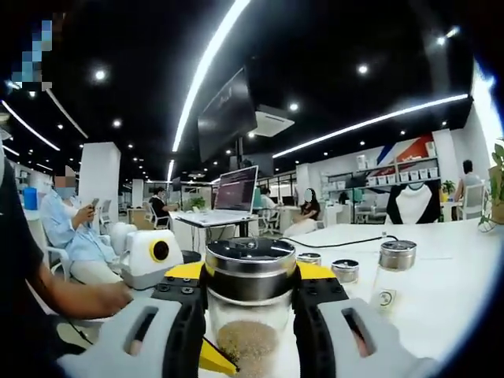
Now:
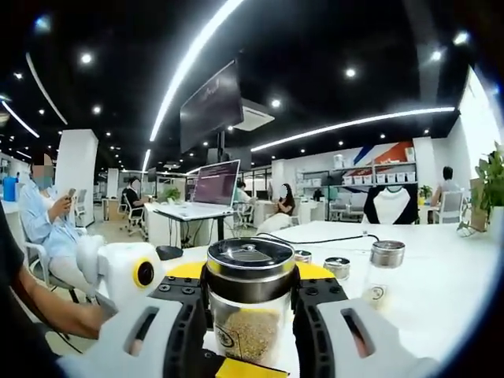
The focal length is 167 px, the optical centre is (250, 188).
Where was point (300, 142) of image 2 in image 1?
[322, 144]
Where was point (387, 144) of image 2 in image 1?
[407, 140]
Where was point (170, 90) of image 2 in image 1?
[188, 101]
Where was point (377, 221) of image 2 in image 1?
[400, 221]
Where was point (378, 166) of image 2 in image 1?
[400, 164]
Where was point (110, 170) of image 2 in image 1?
[135, 181]
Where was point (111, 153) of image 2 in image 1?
[135, 164]
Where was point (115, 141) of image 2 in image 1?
[138, 153]
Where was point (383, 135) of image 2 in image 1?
[403, 132]
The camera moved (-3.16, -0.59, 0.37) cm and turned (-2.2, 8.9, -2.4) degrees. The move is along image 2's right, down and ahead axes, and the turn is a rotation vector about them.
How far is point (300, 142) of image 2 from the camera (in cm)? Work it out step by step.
In image 1: (322, 144)
Lens distortion: too large to triangulate
Depth by eye ≈ 513.1 cm
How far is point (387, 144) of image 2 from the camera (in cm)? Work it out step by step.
In image 1: (407, 140)
Lens distortion: too large to triangulate
Depth by eye ≈ 360.6 cm
